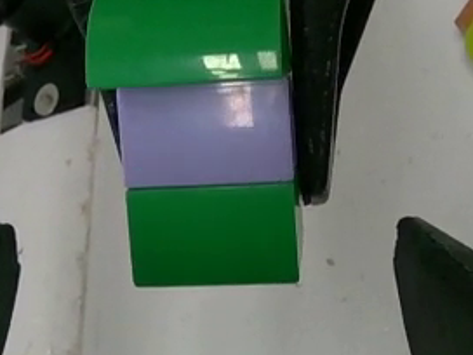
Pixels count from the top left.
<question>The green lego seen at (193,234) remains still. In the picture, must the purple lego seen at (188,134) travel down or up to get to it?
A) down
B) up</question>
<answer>A) down</answer>
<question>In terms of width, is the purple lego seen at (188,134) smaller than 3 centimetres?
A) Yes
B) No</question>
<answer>A) Yes</answer>
